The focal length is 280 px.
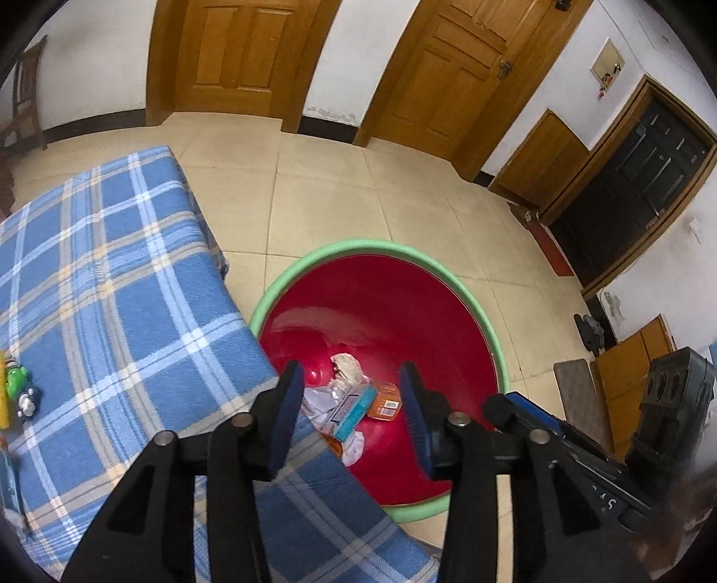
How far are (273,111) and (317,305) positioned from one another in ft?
5.532

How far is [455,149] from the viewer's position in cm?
187.0

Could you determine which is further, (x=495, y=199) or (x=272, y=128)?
(x=495, y=199)

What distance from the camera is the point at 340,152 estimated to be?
1425mm

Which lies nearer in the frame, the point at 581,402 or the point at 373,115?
the point at 581,402

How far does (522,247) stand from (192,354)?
1981 mm

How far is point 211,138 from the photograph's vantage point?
1155 mm

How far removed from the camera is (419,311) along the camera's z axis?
32.6 centimetres

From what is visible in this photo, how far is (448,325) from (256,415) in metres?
0.265

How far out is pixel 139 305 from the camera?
0.137 m

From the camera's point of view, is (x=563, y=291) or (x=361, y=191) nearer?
(x=361, y=191)

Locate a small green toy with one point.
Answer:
(17, 379)

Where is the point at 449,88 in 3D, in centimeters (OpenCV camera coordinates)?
(64.4, -142.2, 140.5)

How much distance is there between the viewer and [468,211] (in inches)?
62.23

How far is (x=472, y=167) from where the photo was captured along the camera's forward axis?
1.792 metres

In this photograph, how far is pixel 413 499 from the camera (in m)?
0.161

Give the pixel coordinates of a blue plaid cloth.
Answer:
(112,287)

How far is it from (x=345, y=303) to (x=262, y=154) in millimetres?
1201

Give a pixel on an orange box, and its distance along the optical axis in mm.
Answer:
(385, 401), 371 mm

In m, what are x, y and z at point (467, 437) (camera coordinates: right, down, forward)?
(0.032, 0.039, 0.066)

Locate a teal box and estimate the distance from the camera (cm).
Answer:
[356, 411], 33.8 cm
